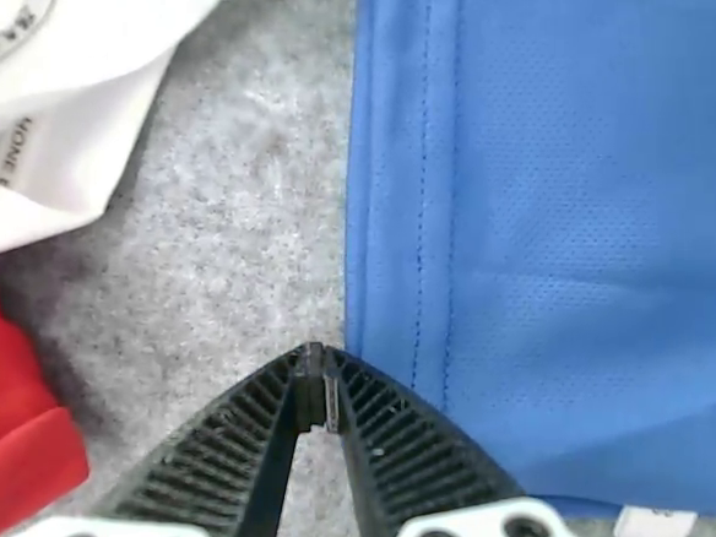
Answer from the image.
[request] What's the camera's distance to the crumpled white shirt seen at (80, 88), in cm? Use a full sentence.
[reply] Relative to the camera, the crumpled white shirt seen at (80, 88) sits at a depth of 11.2 centimeters.
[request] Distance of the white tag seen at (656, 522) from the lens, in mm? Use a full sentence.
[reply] The depth of the white tag seen at (656, 522) is 129 millimeters.
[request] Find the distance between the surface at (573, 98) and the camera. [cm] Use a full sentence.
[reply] From the viewpoint of this photo, the surface at (573, 98) is 12.4 centimeters away.
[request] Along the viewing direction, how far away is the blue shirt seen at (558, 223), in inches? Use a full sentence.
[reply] The distance between the lens and the blue shirt seen at (558, 223) is 4.9 inches.
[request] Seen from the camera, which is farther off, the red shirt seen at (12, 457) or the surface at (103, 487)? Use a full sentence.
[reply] Comparing the surface at (103, 487) and the red shirt seen at (12, 457), the more distant object is the surface at (103, 487).
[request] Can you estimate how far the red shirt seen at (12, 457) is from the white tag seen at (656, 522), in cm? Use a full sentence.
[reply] As the crow flies, the white tag seen at (656, 522) to the red shirt seen at (12, 457) is 13.8 centimeters.
